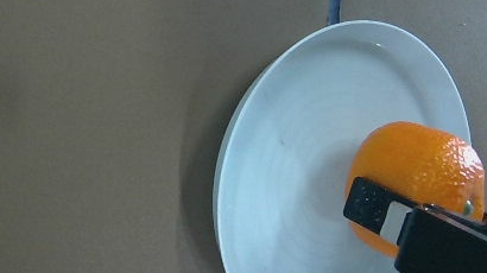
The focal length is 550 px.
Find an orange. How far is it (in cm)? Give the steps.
Pixel: (425, 163)
Edge pixels: (356, 155), (483, 177)
Size in the image = √((483 − 356)² + (177 − 155)²) = 129 px
Physical size ≈ 6.3 cm
Distance = focal length × physical size ÷ size in the image = 550 × 6.3 ÷ 129 = 26.9 cm
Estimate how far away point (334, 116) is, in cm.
32.3
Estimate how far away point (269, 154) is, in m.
0.30
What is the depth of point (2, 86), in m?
0.24
